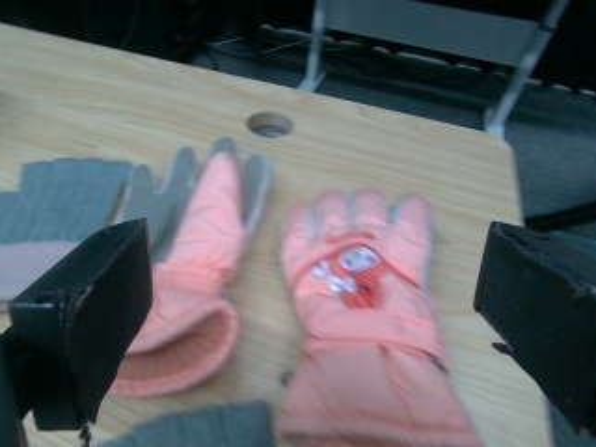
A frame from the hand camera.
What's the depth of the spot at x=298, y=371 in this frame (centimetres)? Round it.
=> roughly 21 cm
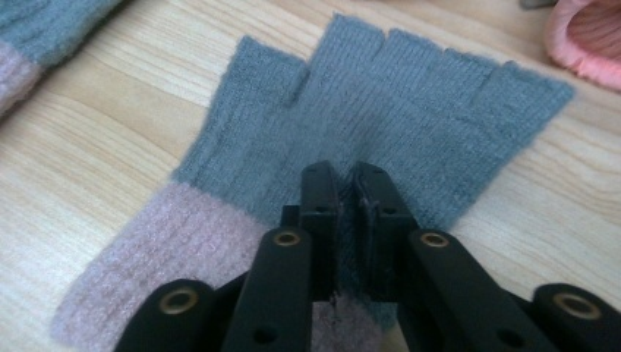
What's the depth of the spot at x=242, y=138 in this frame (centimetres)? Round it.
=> roughly 11 cm
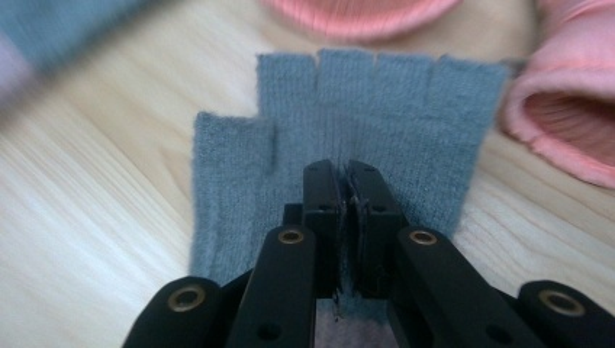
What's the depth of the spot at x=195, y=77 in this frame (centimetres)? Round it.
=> roughly 15 cm
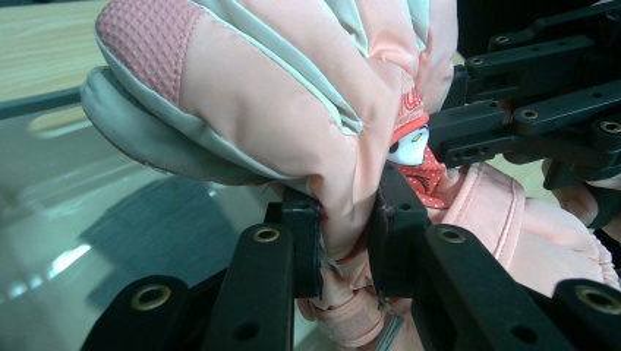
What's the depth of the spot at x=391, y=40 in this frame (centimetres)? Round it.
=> roughly 9 cm
